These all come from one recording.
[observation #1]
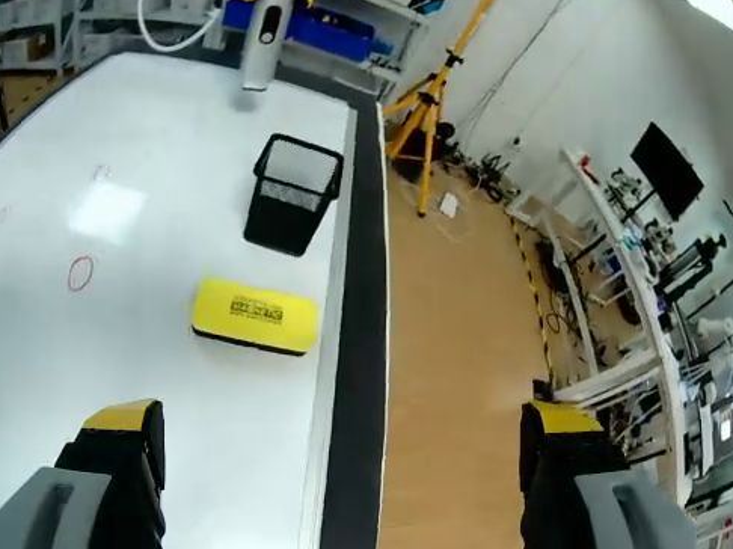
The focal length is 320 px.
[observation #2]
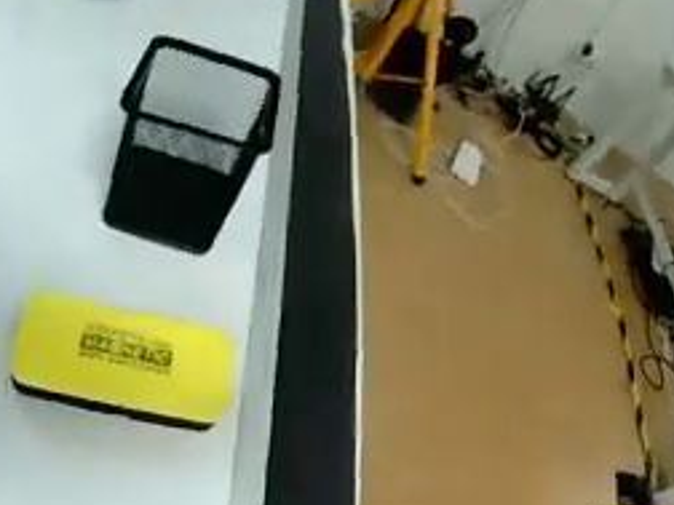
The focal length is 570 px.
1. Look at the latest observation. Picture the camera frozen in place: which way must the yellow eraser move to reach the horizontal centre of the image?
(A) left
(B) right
(B)
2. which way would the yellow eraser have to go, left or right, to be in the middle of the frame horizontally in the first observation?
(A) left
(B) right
(B)
